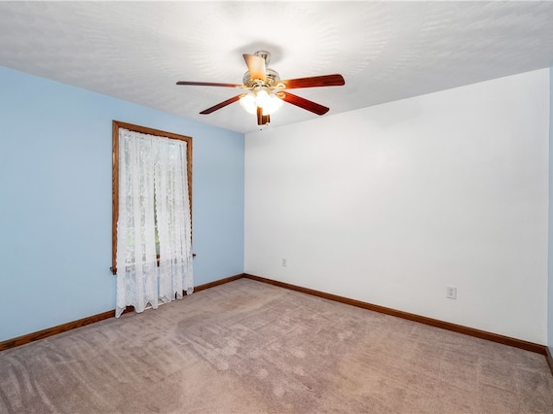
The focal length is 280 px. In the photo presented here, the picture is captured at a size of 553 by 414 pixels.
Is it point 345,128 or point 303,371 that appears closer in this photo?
point 303,371

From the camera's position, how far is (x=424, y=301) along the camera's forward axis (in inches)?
123

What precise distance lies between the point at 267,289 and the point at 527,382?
284 cm

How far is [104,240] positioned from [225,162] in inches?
81.7

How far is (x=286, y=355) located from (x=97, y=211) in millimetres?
2426

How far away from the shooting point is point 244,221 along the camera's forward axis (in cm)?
481

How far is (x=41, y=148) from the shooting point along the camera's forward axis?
2.56 m

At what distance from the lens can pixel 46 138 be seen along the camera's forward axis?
2.59 metres

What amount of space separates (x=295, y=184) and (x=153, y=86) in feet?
7.30

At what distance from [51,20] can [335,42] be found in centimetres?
188

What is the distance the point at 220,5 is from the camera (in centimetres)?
164

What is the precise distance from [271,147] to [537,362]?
12.2 feet

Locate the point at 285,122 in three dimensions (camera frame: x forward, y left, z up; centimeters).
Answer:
(411, -13, 122)

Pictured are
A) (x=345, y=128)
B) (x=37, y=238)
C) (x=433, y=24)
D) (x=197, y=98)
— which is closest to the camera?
(x=433, y=24)

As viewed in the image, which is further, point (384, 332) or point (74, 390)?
point (384, 332)

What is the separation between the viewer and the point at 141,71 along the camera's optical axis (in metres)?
2.44

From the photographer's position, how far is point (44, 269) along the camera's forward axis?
259 cm

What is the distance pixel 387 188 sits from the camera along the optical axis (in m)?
3.36

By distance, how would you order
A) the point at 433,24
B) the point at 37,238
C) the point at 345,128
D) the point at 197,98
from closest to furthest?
the point at 433,24 < the point at 37,238 < the point at 197,98 < the point at 345,128

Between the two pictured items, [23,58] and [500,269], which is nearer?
[23,58]

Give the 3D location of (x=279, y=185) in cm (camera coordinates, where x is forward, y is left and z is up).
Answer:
(434, -4, 33)

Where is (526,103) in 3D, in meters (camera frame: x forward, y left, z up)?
(2.63, -2.22, 0.92)

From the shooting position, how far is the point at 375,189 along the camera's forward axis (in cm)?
344
